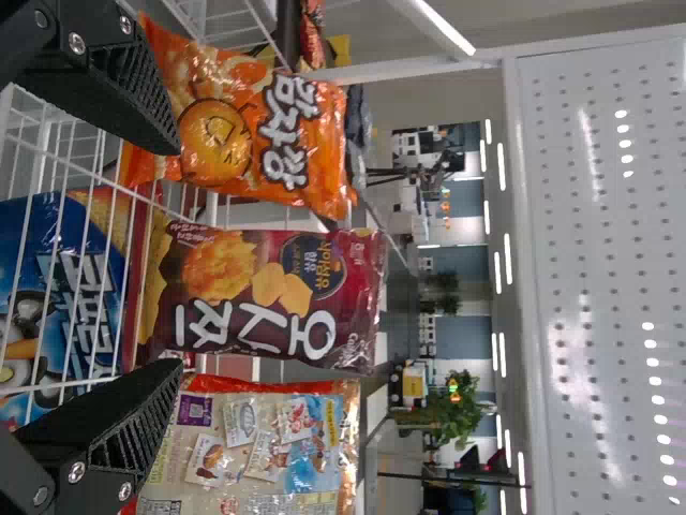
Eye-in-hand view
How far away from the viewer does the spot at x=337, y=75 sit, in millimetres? 497 mm
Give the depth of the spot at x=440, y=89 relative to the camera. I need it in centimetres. 222.2 cm
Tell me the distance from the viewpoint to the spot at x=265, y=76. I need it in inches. 16.6 in
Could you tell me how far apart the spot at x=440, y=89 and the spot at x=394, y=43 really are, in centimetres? 41.3 cm
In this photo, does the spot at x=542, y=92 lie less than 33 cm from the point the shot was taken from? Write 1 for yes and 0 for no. 0
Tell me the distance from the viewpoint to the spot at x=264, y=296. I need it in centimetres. 39.3 cm
